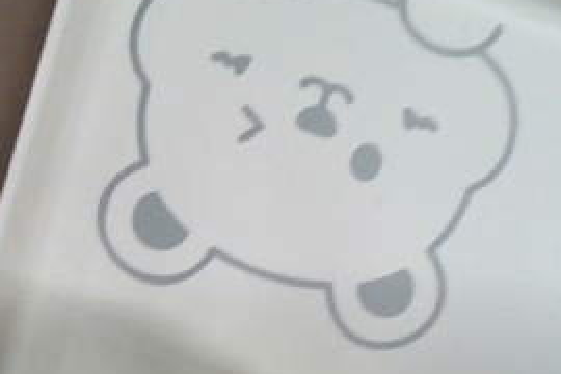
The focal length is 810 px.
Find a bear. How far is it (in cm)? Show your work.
Location: (308, 146)
Edges: (139, 90), (470, 200)
Apparent size = sqrt((470 - 139)^2 + (200 - 90)^2) = 349 px
Physical size: about 9.1 cm
Depth = focal length * physical size / apparent size = 810 * 9.1 / 349 = 21.1 cm
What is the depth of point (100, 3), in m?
0.199
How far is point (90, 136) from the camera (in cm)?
20.3
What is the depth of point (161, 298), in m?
0.208
